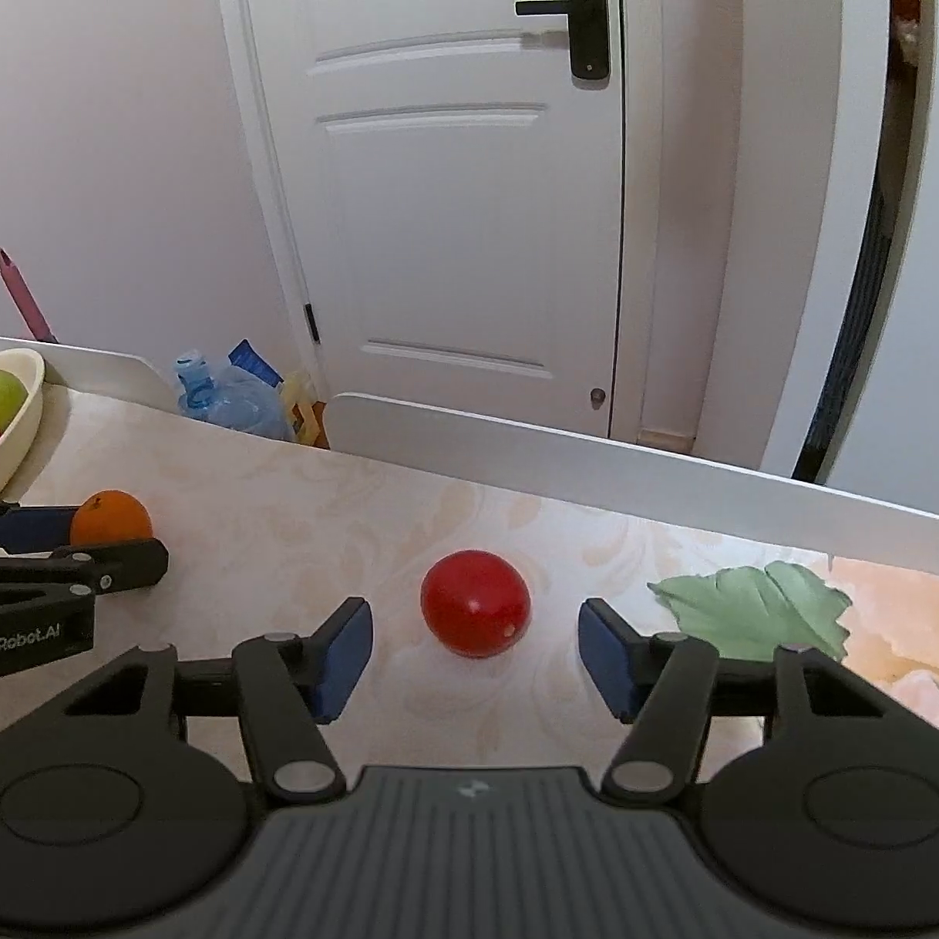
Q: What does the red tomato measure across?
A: approximately 34mm
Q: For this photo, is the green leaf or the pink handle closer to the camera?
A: the green leaf
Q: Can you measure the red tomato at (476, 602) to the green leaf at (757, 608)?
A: approximately 94mm
